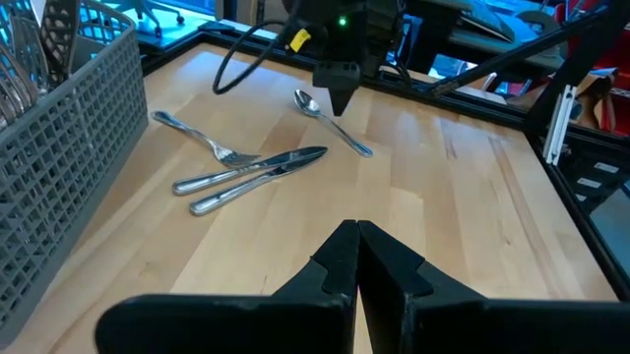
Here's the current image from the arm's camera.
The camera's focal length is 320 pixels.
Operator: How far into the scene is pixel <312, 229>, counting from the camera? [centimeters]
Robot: 35.6 centimeters
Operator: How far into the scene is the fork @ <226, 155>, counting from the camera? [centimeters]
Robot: 41.8 centimeters
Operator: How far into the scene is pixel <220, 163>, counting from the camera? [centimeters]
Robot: 40.9 centimeters
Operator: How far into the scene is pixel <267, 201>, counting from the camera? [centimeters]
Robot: 37.5 centimeters
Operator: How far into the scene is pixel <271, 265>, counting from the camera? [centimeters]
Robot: 31.2 centimeters
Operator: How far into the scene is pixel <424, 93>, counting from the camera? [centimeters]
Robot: 66.0 centimeters
